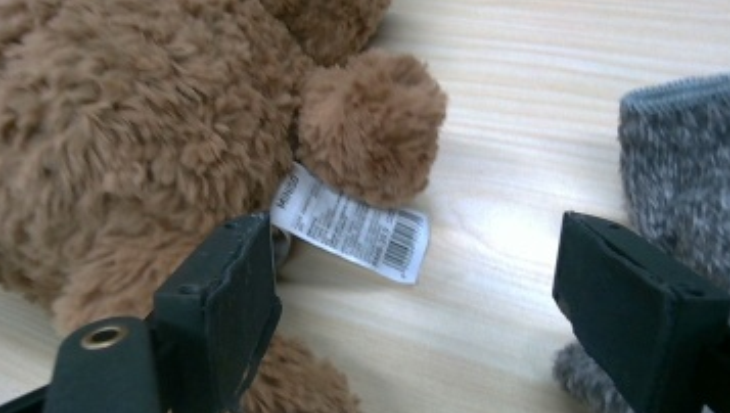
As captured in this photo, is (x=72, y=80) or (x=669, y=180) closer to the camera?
(x=72, y=80)

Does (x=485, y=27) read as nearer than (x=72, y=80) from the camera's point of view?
No

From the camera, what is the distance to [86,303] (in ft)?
0.440

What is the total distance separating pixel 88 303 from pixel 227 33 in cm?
10.7

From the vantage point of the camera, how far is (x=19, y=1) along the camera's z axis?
0.146 metres

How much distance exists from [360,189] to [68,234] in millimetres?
102

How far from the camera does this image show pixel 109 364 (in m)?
0.058

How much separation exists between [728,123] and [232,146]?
17.3 centimetres

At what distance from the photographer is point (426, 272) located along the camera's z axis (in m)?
0.200

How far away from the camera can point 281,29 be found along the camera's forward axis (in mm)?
200

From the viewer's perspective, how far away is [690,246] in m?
0.148

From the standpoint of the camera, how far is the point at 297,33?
21.3 cm

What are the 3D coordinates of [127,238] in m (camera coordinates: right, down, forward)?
(-0.076, 0.010, 0.142)

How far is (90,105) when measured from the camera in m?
0.136

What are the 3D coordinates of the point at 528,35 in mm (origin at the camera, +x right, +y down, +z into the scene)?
(99, -103, 266)

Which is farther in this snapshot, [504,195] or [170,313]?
[504,195]

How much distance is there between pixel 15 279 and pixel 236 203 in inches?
3.50

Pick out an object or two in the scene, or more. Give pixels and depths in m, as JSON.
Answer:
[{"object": "white tag", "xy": [352, 221], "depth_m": 0.200}, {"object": "grey cloth", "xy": [718, 180], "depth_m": 0.154}]
